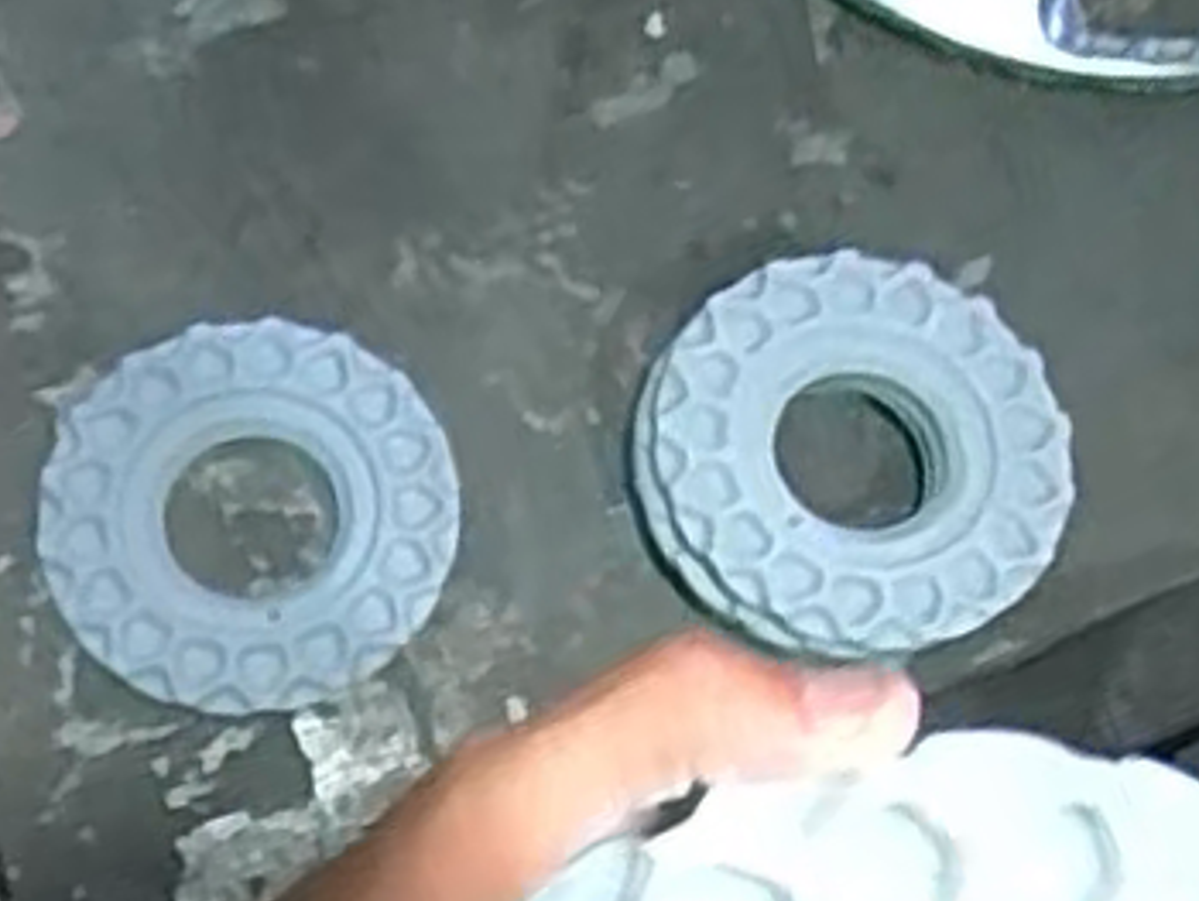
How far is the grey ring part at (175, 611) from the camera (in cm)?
80.8
